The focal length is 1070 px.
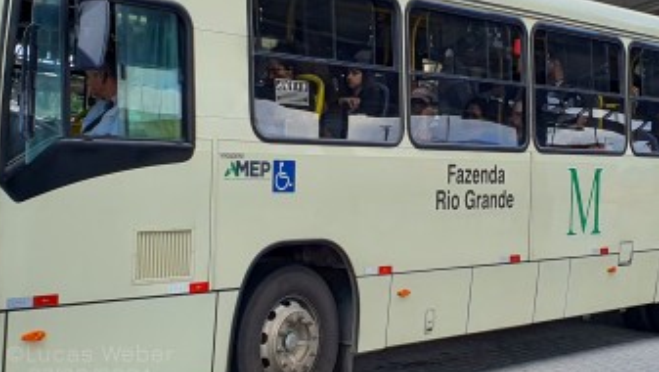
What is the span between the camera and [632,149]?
10037 millimetres

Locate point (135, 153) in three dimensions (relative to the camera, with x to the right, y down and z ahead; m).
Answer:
(-1.08, -0.18, 5.87)

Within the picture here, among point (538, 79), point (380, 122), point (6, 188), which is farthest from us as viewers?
point (538, 79)

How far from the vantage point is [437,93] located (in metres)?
7.88

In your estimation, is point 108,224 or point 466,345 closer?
point 108,224

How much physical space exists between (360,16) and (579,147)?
295cm

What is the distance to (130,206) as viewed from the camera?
5835 millimetres

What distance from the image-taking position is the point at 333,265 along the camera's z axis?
7.18 meters

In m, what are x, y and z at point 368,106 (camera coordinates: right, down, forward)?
(0.27, -0.54, 7.34)

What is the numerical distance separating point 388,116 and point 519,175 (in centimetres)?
165

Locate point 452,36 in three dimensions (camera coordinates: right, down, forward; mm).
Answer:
(920, -1122, 8039)

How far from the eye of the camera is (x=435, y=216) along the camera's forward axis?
7828 millimetres

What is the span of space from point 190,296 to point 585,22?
4.97 m

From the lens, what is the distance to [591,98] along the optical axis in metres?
9.53

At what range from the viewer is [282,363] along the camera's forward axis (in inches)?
270

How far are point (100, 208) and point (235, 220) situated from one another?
100cm

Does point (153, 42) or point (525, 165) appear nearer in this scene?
point (153, 42)

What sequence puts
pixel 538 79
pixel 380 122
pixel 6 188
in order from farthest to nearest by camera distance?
pixel 538 79 > pixel 380 122 > pixel 6 188

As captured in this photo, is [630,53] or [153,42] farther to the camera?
[630,53]

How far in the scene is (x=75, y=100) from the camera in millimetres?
5590

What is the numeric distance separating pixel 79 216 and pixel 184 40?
4.25 ft

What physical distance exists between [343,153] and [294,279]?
3.00ft

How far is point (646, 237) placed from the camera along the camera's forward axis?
33.8ft
